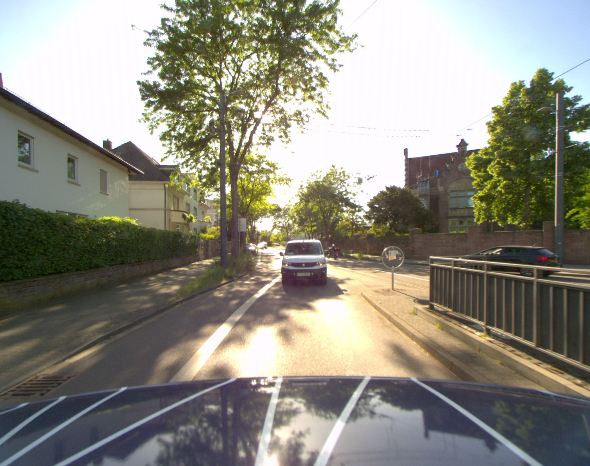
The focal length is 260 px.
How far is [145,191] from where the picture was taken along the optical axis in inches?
1060

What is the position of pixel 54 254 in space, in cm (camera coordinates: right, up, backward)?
(-578, -52, -587)

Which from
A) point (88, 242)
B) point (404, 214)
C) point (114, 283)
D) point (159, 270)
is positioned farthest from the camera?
point (404, 214)

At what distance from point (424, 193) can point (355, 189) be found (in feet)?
42.2

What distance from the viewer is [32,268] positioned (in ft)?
17.9

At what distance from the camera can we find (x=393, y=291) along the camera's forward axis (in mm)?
7839

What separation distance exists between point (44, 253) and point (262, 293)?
596 centimetres

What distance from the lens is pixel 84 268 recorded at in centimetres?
706

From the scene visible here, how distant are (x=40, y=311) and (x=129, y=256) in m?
4.01

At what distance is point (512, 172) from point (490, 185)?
164 centimetres

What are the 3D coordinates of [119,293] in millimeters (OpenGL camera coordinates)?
(-5610, -1938, -7843)

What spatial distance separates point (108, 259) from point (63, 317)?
3.28 metres

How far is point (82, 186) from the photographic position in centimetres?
1394

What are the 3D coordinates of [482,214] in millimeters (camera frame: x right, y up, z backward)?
(18020, 1695, -26436)

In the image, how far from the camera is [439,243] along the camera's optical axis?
22.2 meters

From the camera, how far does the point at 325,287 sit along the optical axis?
9.94m

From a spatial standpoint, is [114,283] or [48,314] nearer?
[48,314]

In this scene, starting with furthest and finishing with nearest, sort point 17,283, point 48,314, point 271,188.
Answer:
1. point 271,188
2. point 48,314
3. point 17,283

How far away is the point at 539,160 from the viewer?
22.4 m

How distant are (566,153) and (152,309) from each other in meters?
28.7

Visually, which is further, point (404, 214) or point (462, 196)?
point (462, 196)

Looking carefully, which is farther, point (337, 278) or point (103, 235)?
point (337, 278)

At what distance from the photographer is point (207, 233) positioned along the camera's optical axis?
40.6 m
